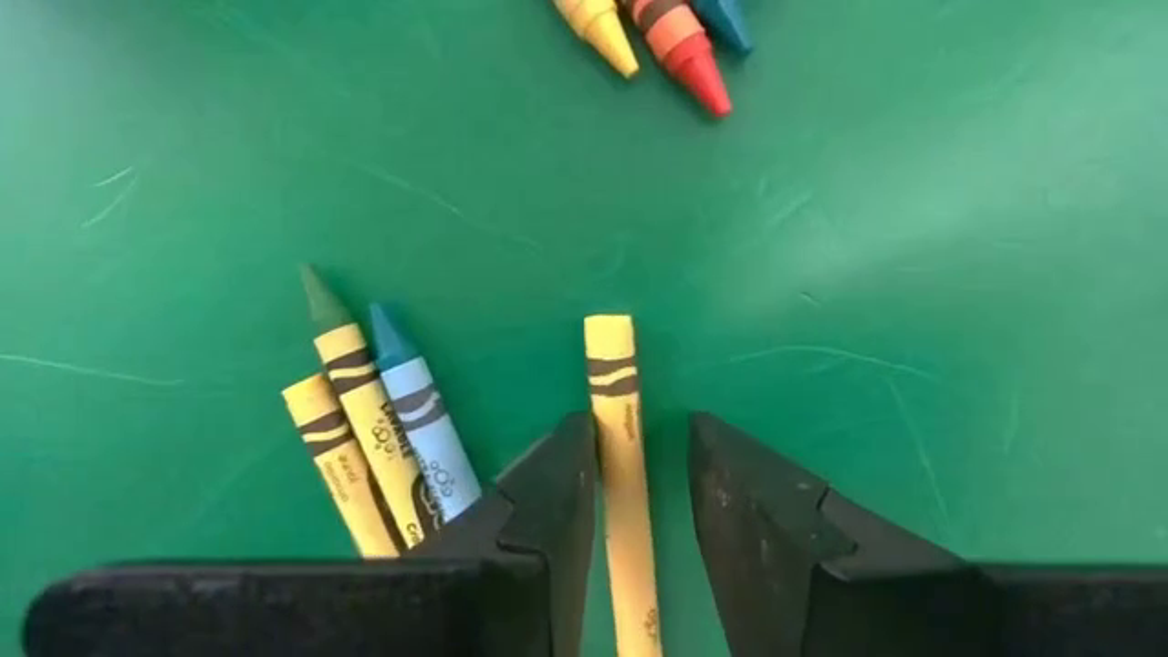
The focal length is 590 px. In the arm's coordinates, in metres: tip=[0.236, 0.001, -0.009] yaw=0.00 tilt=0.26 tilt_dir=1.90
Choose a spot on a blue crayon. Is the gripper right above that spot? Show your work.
Blue crayon: at (411, 389)
Going straight down, the gripper lands at: (643, 436)
Gap right in the picture ≈ -0.042 m
Gap up in the picture ≈ 0.009 m
Picture right, in the arm's axes = (cos(yaw), sin(yaw)) = (cos(0.00), sin(0.00)) = (1.000, 0.000)
Picture up, in the arm's axes = (-sin(yaw), cos(yaw)) = (0.000, 1.000)
Move = gap right * picture right + gap up * picture up = -0.042 * (1.000, 0.000) + 0.009 * (0.000, 1.000) = (-0.042, 0.009) m
New position = tip + move = (0.236, 0.001) + (-0.042, 0.009) = (0.194, 0.010) m
Distance to move = sqrt((-0.042)^2 + 0.009^2) = 0.043 m
Lined up (within 0.02 m)? 0.043 >= 0.02, so no
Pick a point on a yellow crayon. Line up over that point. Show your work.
Yellow crayon: at (610, 347)
Going straight down, the gripper lands at: (643, 436)
Gap right in the picture ≈ -0.005 m
Gap up in the picture ≈ 0.017 m
Picture right, in the arm's axes = (cos(yaw), sin(yaw)) = (cos(0.00), sin(0.00)) = (1.000, 0.000)
Picture up, in the arm's axes = (-sin(yaw), cos(yaw)) = (0.000, 1.000)
Move = gap right * picture right + gap up * picture up = -0.005 * (1.000, 0.000) + 0.017 * (0.000, 1.000) = (-0.005, 0.017) m
New position = tip + move = (0.236, 0.001) + (-0.005, 0.017) = (0.231, 0.018) m
Distance to move = sqrt((-0.005)^2 + 0.017^2) = 0.018 m
Lined up already (within 0.02 m)? 0.018 < 0.02, so yes
